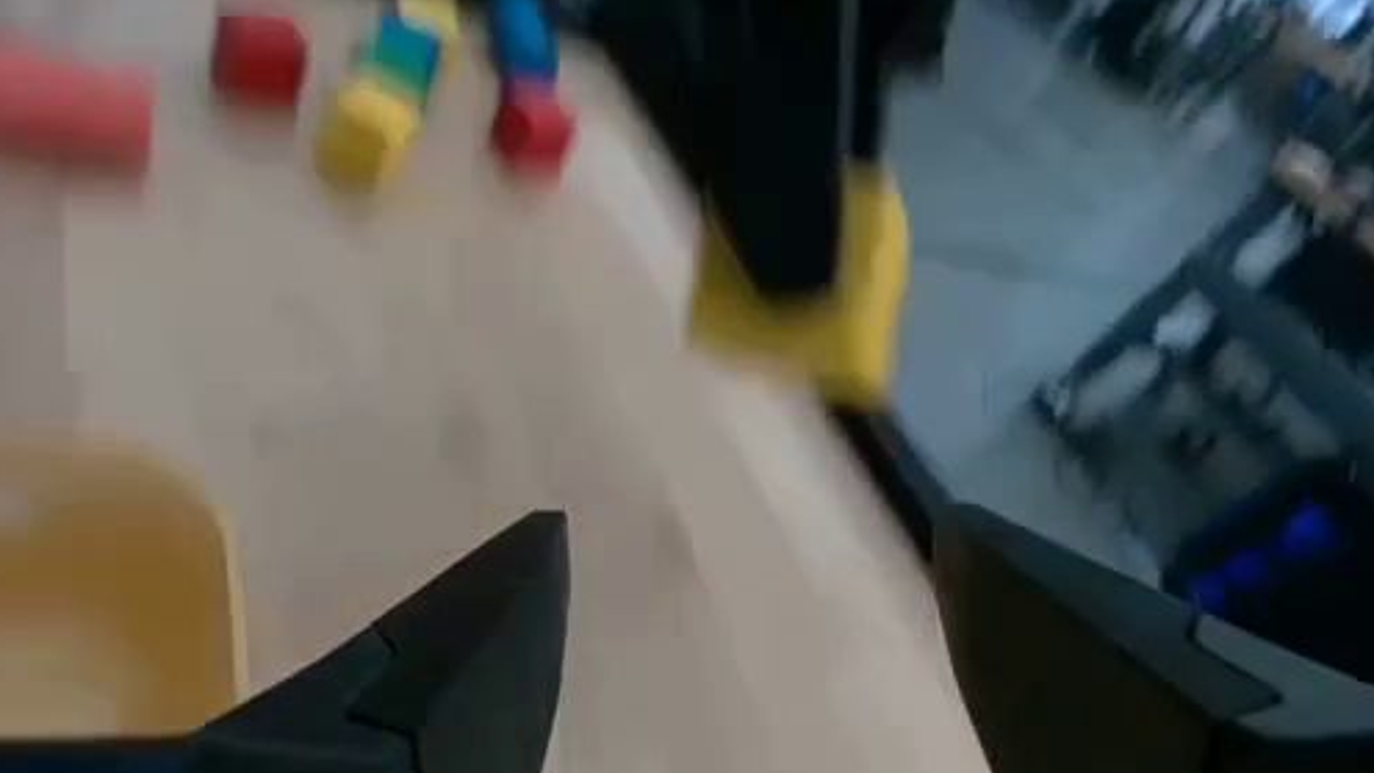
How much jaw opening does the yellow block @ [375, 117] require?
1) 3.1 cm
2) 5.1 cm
1
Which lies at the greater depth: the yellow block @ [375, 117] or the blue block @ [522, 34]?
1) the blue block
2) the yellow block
1
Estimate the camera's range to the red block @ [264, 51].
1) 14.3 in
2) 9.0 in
1
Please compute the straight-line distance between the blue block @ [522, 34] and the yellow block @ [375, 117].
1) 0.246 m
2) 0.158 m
2
